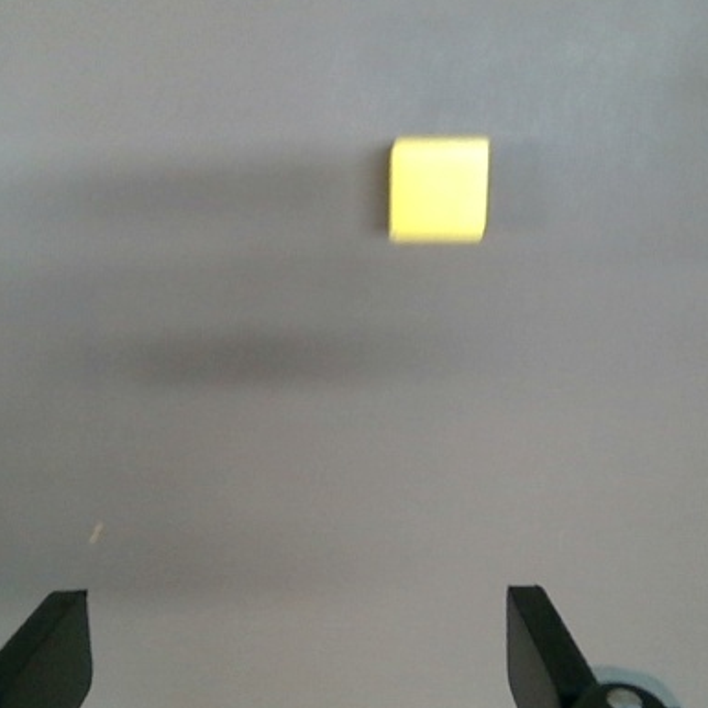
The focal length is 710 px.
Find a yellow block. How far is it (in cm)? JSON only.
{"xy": [437, 173], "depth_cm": 36.6}
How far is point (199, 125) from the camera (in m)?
0.409
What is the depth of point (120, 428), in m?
0.460
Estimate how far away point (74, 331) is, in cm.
44.4
